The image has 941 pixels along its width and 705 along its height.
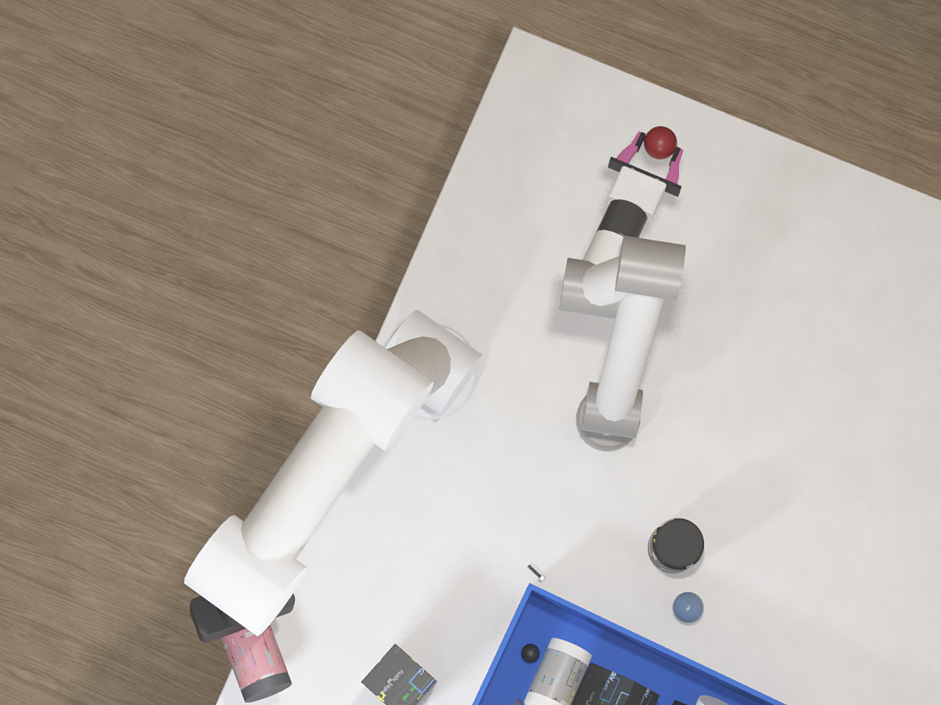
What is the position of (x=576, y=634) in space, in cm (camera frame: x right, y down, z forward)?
(14.7, 38.9, 287.7)

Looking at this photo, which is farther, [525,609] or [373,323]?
[373,323]

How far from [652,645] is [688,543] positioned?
0.15m

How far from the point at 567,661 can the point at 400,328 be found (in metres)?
0.50

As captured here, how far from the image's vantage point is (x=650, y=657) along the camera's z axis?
9.421 ft

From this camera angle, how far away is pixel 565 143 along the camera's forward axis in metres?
3.00

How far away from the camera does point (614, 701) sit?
2.77 meters

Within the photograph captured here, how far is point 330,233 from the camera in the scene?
12.435 ft

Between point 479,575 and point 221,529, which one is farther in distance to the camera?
point 479,575

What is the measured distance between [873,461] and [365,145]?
1.29m

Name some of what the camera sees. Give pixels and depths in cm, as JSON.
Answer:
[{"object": "jar", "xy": [676, 545], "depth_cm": 279.9}]

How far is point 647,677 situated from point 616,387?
439 millimetres

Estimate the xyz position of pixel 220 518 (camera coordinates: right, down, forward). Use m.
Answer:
(-0.444, 0.296, 3.703)

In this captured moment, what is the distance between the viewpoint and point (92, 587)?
3.68 meters

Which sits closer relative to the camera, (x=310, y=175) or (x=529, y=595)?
(x=529, y=595)

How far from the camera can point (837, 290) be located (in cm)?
296.2

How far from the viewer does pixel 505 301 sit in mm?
2958

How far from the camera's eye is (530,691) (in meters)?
2.74
